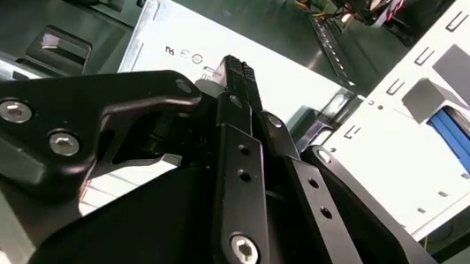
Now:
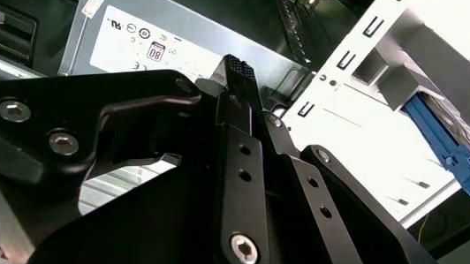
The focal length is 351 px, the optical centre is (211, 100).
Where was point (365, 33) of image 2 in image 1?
[416, 62]
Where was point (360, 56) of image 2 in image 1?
[409, 83]
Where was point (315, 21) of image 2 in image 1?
[351, 41]
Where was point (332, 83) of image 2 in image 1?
[380, 108]
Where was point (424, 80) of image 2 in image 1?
[451, 95]
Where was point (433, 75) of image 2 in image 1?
[462, 91]
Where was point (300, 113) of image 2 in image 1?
[347, 135]
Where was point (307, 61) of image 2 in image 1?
[351, 84]
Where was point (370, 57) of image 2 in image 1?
hidden
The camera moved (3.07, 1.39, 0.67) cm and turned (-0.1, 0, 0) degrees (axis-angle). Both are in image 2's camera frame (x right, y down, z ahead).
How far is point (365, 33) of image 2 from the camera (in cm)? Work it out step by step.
Same point in image 1: (416, 62)
Lens distortion: small
Corrected for the turn = (416, 62) rotated by (0.1, 0, 0) degrees = (416, 61)
Shift in x = 416 - 365 = 51 px
Pixels from centre = 416 - 211 = 205 px
Depth = (focal length × move right - pixels from centre × move ahead) / shift = (351 × 3.07 - 205 × 0.67) / 51 = (1077.57 - 137.35) / 51 = 940.22 / 51 = 18.4 cm
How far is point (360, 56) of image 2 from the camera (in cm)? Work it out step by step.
Same point in image 1: (409, 83)
Lens distortion: small
Corrected for the turn = (409, 83) rotated by (0.1, 0, 0) degrees = (409, 82)
Shift in x = 409 - 360 = 49 px
Pixels from centre = 409 - 211 = 198 px
Depth = (focal length × move right - pixels from centre × move ahead) / shift = (351 × 3.07 - 198 × 0.67) / 49 = (1077.57 - 132.66) / 49 = 944.91 / 49 = 19.3 cm
